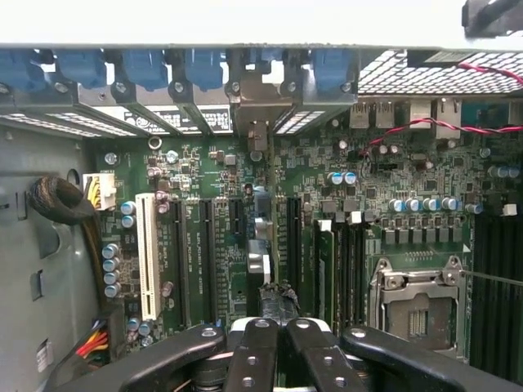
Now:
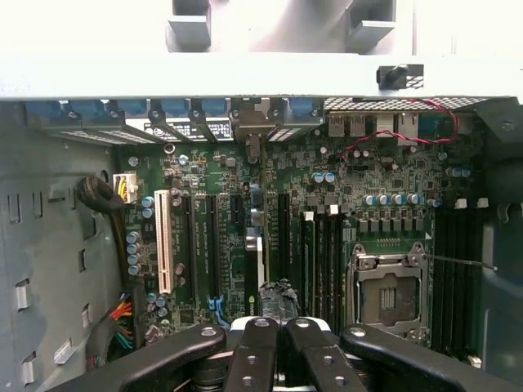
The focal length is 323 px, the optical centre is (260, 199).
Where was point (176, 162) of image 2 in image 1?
[164, 160]
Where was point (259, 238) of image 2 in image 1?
[266, 255]
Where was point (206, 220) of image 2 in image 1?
[200, 229]
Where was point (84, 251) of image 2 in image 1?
[41, 273]
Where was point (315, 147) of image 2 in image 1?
[332, 141]
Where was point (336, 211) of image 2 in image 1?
[359, 220]
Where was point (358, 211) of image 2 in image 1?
[383, 218]
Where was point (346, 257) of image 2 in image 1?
[369, 274]
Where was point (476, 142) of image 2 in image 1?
out of view
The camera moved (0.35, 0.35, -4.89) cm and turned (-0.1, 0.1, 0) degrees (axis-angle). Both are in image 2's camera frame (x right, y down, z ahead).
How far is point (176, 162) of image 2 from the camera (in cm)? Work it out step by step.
Match in image 1: (164, 160)
Lens distortion: small
Without the rotation = (164, 160) rotated by (0.1, -0.1, 0) degrees = (163, 159)
Parallax in x = 163 - 176 = -13 px
Pixels from centre = 163 - 260 = -97 px
Depth = (focal length · move right - pixels from centre · move ahead) / parallax = (323 · 0.35 - (-97) · (-4.89)) / (-13) = (113.05 - 474.33) / (-13) = -361.28 / (-13) = 27.8 cm
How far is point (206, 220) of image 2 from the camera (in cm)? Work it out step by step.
Match in image 1: (200, 229)
Lens distortion: small
Without the rotation = (200, 229) rotated by (0.1, -0.1, 0) degrees = (199, 228)
Parallax in y = 228 - 220 = 8 px, too small to triangulate
Depth by eye ≈ 27.7 cm
